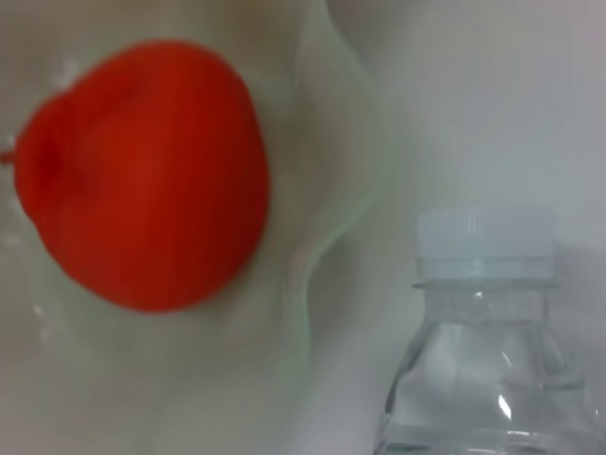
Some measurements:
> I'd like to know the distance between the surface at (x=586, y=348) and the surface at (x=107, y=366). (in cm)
16.7cm or so.
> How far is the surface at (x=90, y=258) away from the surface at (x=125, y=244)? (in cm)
Just about 2.0cm.
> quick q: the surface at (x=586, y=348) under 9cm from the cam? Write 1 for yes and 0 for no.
0
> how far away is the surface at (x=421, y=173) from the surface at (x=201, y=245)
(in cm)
Best guess: 8.0cm.
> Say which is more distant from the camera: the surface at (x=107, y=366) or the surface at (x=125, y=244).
I think the surface at (x=107, y=366).
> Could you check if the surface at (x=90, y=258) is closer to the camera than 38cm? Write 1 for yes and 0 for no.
1
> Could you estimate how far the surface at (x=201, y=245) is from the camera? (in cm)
Maybe 21.1cm.
